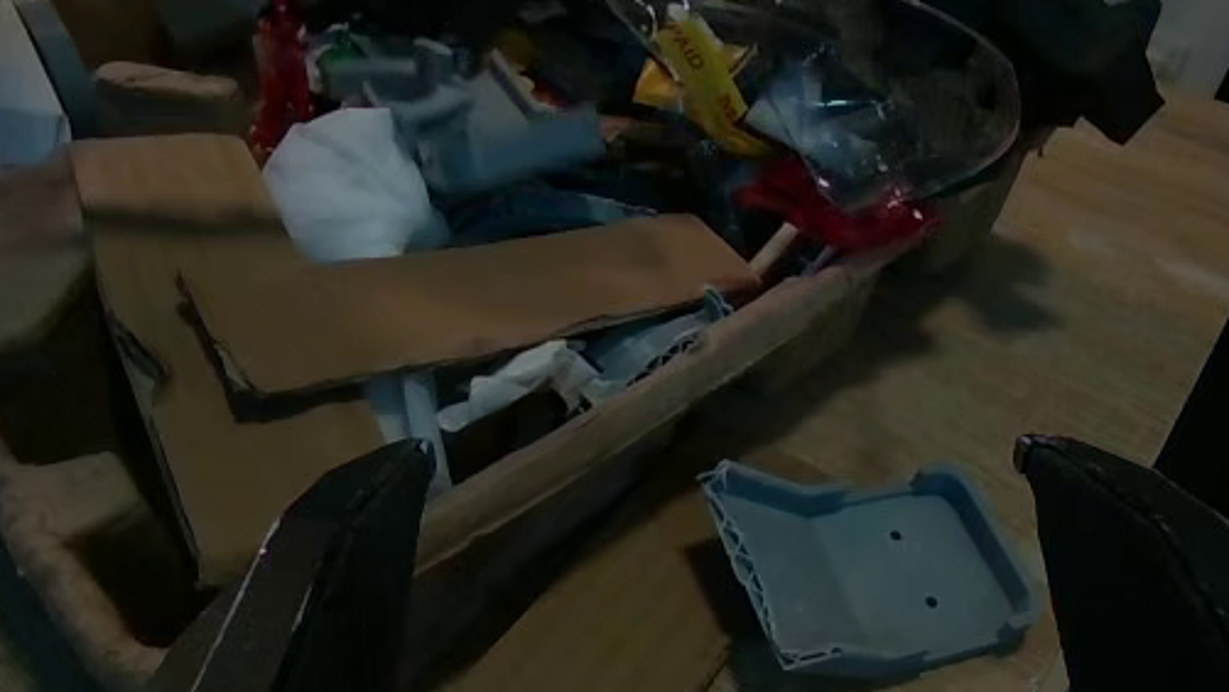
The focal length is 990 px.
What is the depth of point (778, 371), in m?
0.283
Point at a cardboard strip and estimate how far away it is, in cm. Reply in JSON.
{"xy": [293, 330], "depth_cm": 18.5}
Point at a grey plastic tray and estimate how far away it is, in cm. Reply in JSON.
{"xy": [894, 582], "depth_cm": 23.3}
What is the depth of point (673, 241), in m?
0.243
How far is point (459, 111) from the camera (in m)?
0.272
